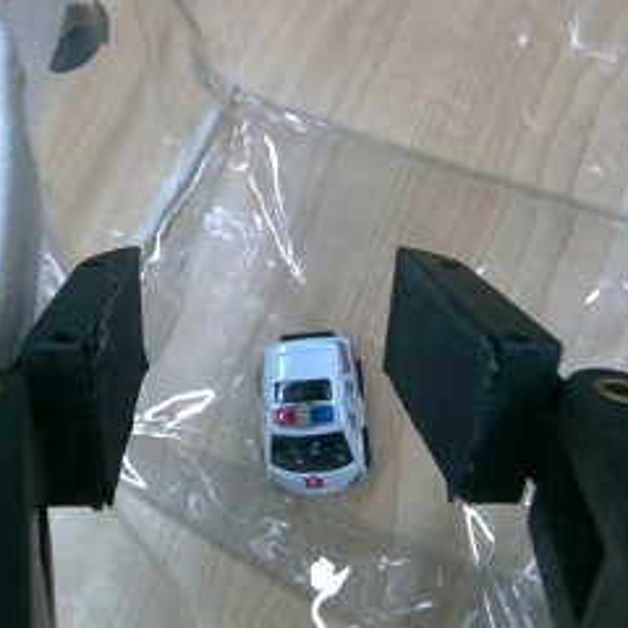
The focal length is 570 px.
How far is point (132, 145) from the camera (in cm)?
30.1
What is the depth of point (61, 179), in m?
0.308
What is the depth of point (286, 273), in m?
0.263
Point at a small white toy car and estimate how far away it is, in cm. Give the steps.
Location: (312, 372)
Endpoints: (305, 336), (321, 492)
Apparent span = √((321 − 305)² + (492 − 336)²) = 157 px
Real span ≈ 6.1 cm
Depth = focal length × real span / apparent span = 570 × 6.1 / 157 = 22.1 cm
